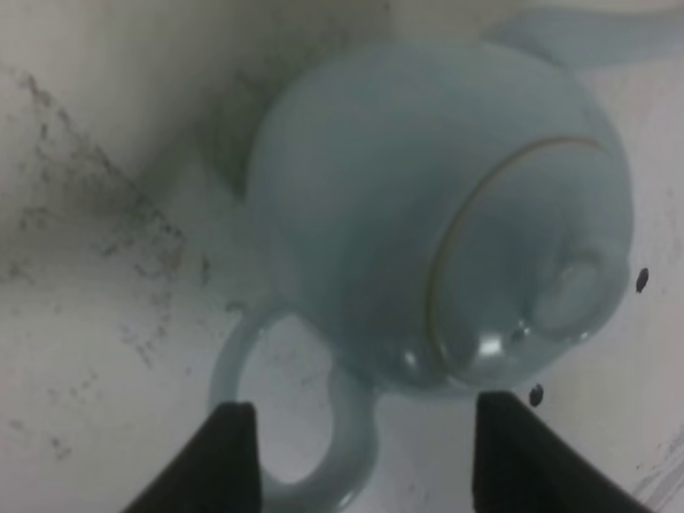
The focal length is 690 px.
**Question:** Quick one: depth of the loop handle at pixel column 297, row 441 (cm)? Format: JSON
**Answer:** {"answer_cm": 21.3}

**Question:** Does point column 270, row 379 appear deeper in the image than point column 218, row 96? Format: JSON
**Answer:** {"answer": true}

**Question:** Tell me the distance from the camera to point column 274, row 284. [cm] Format: JSON
**Answer:** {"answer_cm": 18.4}

**Question:** quick check: point column 663, row 157 or point column 155, row 230 closer to cam? Format: JSON
**Answer:** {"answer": "point column 155, row 230"}

